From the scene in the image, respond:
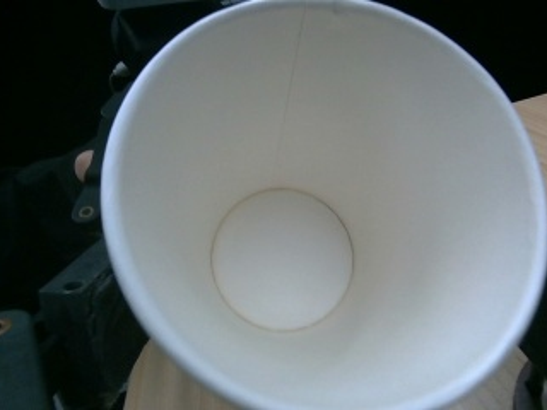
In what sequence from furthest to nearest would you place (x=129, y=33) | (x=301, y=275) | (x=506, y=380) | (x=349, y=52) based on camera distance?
(x=506, y=380) → (x=129, y=33) → (x=301, y=275) → (x=349, y=52)

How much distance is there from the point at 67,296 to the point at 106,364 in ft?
0.050

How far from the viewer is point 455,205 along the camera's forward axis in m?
0.074

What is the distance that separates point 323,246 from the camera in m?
0.118

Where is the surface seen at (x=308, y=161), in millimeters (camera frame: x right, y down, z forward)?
(10, -12, 100)

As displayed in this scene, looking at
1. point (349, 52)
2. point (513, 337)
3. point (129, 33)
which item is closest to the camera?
point (513, 337)

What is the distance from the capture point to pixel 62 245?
0.290 metres

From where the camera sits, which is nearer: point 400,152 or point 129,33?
point 400,152

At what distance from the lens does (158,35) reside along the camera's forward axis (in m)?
0.155

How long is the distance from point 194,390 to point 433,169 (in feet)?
0.761

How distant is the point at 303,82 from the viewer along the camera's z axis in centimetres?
8.1

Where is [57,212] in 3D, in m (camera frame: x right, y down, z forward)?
(-0.156, 0.006, 0.275)

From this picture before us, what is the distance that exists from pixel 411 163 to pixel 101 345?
0.071 m

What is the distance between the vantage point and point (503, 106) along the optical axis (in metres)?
0.063

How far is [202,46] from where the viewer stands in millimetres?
65

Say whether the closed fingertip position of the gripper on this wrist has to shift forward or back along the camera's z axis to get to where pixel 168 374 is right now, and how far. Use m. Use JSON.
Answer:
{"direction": "forward", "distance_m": 0.152}

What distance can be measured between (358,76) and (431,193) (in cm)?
3.0

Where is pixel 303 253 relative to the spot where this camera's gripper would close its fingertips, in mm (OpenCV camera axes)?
(-5, 9, 6)

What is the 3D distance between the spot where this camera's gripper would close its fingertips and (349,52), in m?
0.053

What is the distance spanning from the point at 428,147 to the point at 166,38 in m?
0.125

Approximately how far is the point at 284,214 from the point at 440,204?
0.049 meters

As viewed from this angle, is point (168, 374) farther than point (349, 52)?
Yes

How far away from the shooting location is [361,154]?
0.091m

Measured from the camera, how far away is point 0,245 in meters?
0.308

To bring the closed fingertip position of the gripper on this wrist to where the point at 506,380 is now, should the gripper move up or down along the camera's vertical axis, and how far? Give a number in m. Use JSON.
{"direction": "down", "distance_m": 0.093}

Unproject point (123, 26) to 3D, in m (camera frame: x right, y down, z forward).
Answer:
(-0.058, -0.070, 0.148)
